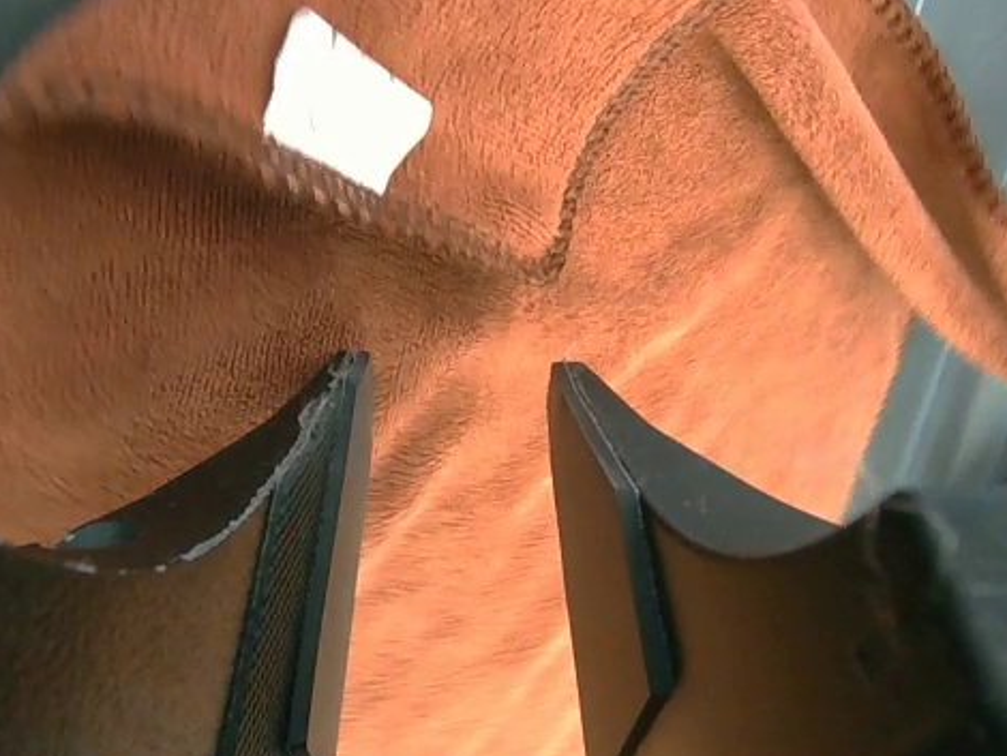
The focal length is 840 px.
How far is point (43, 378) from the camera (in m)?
0.117
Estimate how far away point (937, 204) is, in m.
0.210
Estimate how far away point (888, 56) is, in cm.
20.3
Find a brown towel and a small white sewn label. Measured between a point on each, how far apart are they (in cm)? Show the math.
Brown towel: pixel (697, 176), depth ≈ 19.1 cm
Small white sewn label: pixel (339, 110), depth ≈ 12.1 cm
Gap across the image ≈ 7.0 cm
Depth gap = 19.1 - 12.1 = 7.0 cm
Distance = √(gap across the image² + depth gap²) = √(7.0² + 7.0²) = 9.9 cm
